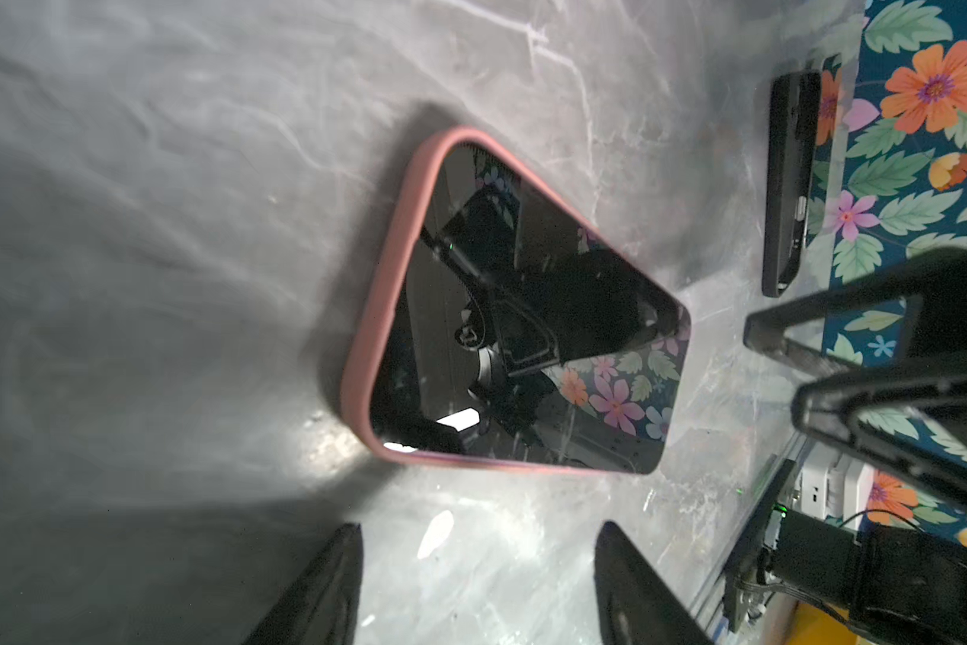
Which ways, and how much each, should the gripper shift so its fingertips land on the phone case @ (381,291)? No need to be exact. Answer in a sentence. Answer: You'd move 21 mm to the left, 54 mm up and 19 mm forward.
